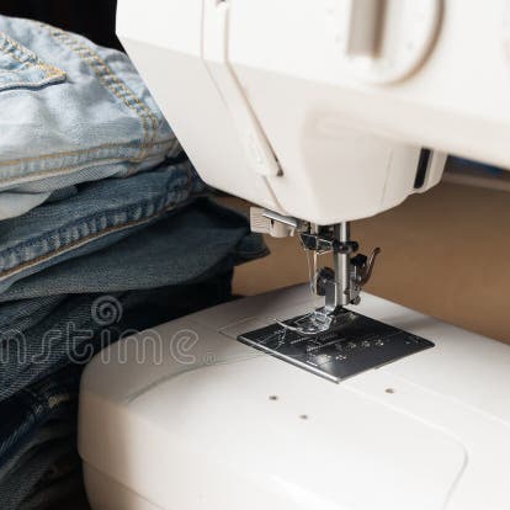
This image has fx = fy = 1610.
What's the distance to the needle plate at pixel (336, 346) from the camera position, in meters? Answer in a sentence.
Along the camera's viewing axis, the needle plate at pixel (336, 346) is 0.751 meters out.
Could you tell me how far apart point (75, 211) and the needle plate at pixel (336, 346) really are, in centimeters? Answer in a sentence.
The actual distance between point (75, 211) and the needle plate at pixel (336, 346) is close to 13.8 centimeters.
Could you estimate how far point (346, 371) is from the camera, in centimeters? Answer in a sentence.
The distance from the camera to point (346, 371) is 72.7 centimeters.
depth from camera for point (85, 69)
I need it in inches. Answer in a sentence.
Point (85, 69) has a depth from the camera of 32.3 inches.
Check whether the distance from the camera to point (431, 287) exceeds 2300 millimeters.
Nope
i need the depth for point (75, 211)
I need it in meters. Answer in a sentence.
From the lens, point (75, 211) is about 0.746 meters away.
